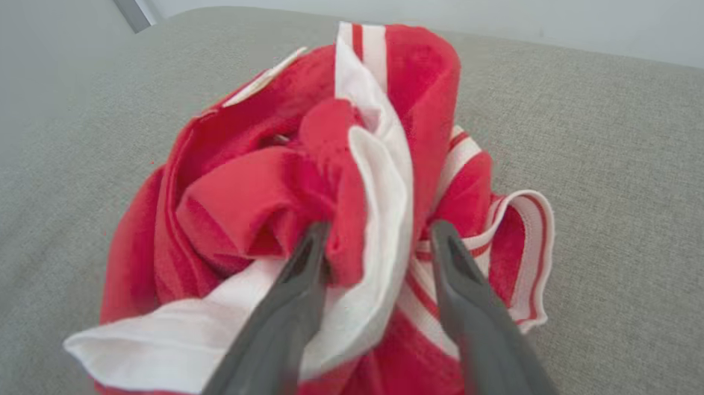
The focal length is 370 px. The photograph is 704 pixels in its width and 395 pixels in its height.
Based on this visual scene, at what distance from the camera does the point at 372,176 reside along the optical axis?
99 mm

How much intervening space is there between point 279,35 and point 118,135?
0.171 m

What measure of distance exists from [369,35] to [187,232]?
0.093 meters

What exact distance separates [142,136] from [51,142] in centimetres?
10.6

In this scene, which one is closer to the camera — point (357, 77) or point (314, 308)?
point (314, 308)

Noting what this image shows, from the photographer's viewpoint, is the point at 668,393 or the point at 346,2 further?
the point at 346,2

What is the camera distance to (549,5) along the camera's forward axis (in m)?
0.386

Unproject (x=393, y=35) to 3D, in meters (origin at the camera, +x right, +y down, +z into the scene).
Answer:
(0.015, -0.058, 0.128)

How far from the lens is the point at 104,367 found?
9.9 centimetres

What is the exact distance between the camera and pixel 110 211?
247 millimetres

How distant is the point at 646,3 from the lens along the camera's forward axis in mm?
327

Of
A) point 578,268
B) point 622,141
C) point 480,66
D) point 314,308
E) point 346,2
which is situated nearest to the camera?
point 314,308

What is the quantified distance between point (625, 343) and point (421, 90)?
0.395 ft

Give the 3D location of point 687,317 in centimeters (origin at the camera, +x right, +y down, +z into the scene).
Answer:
(12.8, 4.6, 12.4)

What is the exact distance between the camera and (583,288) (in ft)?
0.461

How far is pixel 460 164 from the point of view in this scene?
5.52 inches

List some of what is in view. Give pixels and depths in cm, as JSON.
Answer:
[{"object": "garment", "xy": [250, 201], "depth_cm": 10.8}]

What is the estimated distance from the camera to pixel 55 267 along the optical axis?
0.233m
